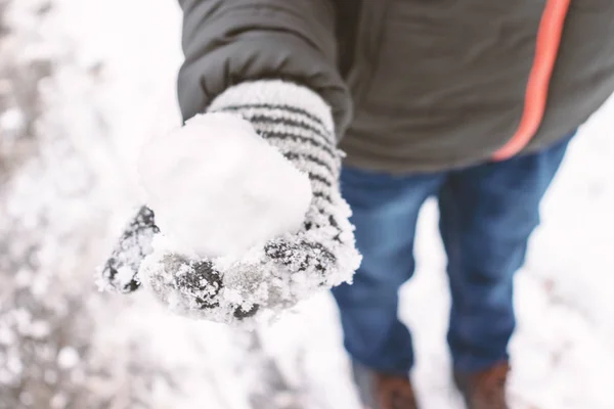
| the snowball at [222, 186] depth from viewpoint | 43.2 centimetres. |
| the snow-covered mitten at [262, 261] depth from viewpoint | 43.1 centimetres. |
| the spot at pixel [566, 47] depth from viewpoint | 57.4 centimetres. |
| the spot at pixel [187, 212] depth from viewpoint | 43.1 centimetres. |
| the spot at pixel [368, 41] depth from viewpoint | 56.6 centimetres. |
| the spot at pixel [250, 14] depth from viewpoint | 49.3 centimetres. |
